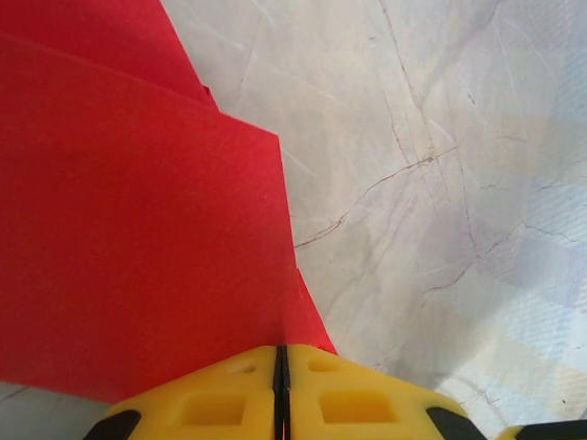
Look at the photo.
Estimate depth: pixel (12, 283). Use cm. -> It's roughly 5.2 centimetres from the lens.
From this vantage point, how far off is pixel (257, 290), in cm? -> Maybe 8.1 centimetres.
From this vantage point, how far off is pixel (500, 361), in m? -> 0.206 metres.
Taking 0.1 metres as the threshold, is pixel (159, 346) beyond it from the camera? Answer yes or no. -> no
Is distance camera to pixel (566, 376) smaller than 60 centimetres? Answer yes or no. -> yes
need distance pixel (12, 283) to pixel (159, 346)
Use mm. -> Looks like 26 millimetres.
